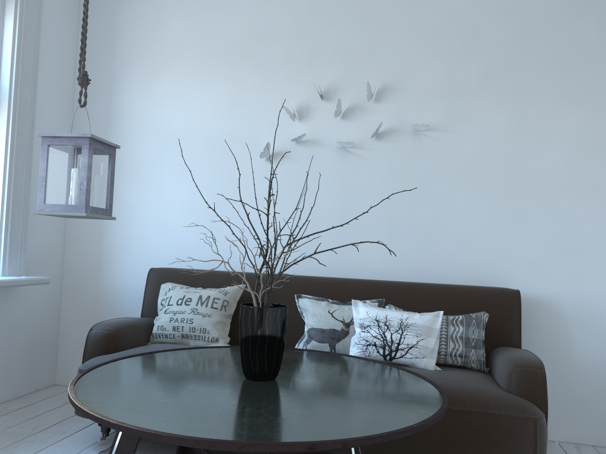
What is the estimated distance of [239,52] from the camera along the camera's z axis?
11.0ft

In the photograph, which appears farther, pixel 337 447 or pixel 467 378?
pixel 467 378

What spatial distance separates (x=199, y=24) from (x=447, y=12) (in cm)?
156

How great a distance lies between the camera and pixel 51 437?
102 inches

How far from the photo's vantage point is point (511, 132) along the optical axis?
300 cm

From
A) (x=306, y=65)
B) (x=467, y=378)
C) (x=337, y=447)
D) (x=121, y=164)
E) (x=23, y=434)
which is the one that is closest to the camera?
(x=337, y=447)

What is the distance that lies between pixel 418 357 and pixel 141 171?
7.05ft

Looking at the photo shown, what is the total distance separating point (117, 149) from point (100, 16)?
0.94m

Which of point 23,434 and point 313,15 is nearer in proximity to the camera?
point 23,434

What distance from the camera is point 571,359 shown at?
289 cm

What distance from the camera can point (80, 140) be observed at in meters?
2.03

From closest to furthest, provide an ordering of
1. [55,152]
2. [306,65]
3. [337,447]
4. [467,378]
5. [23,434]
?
1. [337,447]
2. [55,152]
3. [467,378]
4. [23,434]
5. [306,65]

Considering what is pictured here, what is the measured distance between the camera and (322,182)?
3217mm

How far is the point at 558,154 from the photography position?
2.95 metres

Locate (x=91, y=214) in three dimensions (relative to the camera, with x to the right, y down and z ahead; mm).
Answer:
(-822, -87, 2040)

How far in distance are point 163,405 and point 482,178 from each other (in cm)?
223

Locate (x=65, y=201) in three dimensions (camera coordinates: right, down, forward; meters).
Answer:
(-0.92, -0.14, 2.04)

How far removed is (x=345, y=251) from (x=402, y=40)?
131cm

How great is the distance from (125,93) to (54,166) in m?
1.63

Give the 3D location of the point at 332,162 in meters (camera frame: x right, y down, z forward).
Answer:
(0.18, -0.46, 3.21)

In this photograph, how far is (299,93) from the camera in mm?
3271

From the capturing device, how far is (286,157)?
129 inches

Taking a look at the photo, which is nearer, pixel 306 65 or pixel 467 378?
pixel 467 378
